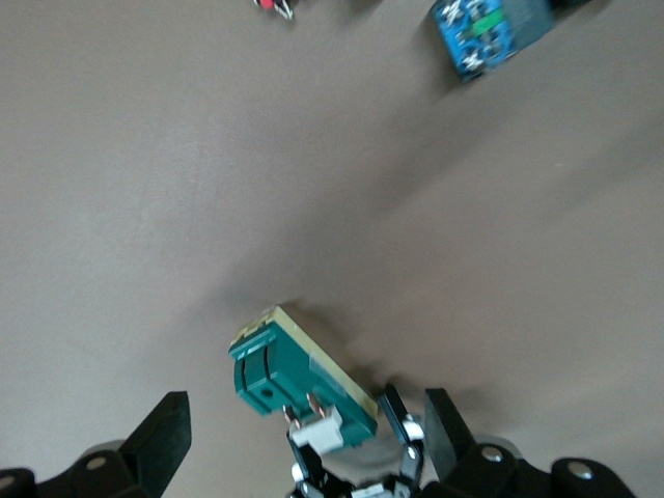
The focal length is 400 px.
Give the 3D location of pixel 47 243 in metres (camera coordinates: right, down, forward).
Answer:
(-0.208, -0.005, 0.287)

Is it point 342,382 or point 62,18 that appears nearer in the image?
point 62,18

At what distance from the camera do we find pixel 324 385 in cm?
28.0

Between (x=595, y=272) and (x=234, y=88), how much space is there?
234 mm

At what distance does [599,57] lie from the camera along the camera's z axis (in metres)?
0.186

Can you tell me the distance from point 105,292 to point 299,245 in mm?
162

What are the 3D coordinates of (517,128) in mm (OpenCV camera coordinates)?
(94, -63, 205)

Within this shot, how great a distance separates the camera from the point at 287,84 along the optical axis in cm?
21.1

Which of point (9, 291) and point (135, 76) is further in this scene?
point (9, 291)

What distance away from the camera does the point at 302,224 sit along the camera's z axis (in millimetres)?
251

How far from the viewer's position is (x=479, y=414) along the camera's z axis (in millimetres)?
311

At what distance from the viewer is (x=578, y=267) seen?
0.784ft

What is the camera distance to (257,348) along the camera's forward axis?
27.3 centimetres

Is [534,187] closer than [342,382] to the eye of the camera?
Yes

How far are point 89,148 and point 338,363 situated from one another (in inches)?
8.75

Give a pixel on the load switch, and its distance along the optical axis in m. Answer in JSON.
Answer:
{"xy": [302, 381], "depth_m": 0.267}

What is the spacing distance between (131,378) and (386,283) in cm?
24.6

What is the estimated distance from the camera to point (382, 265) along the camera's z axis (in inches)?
10.11
